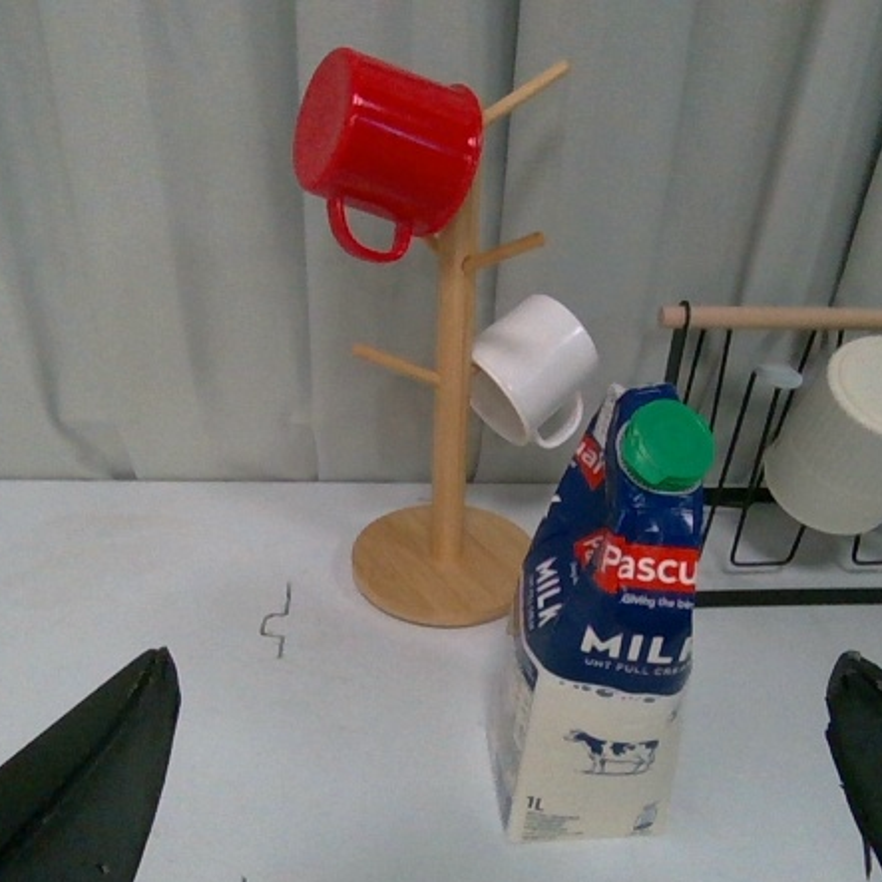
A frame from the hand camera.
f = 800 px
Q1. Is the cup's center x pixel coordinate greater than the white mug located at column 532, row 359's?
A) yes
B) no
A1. A)

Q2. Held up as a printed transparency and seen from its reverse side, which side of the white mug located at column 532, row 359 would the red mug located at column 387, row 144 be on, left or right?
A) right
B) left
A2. A)

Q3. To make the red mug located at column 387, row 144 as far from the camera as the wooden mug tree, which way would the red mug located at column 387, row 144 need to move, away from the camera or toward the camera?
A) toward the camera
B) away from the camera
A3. B)

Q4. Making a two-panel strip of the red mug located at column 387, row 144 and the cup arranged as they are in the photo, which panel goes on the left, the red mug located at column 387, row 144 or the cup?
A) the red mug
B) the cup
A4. A)

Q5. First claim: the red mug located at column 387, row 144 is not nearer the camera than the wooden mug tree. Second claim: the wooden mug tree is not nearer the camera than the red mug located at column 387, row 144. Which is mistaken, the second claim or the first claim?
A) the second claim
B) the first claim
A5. B)

